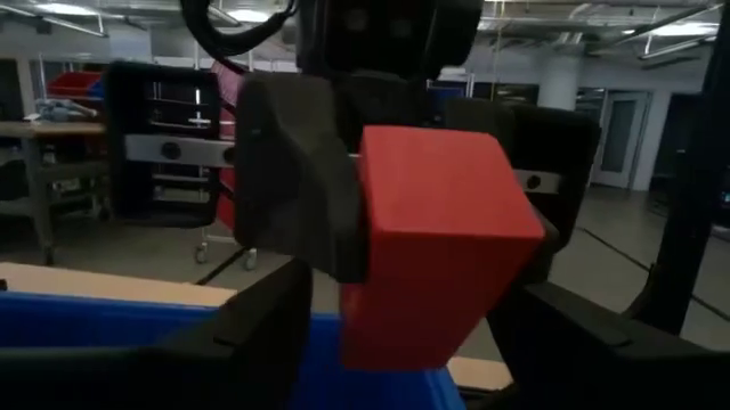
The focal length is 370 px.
<question>Based on the hand-eye camera, up or down to aim at the flat-faced red plastic block at (x=457, y=232)?</question>
<answer>Up</answer>
<question>Relative to the gripper, how far over to the left or right is the flat-faced red plastic block at (x=457, y=232)? No need to be exact.</question>
<answer>Right: 6 mm</answer>
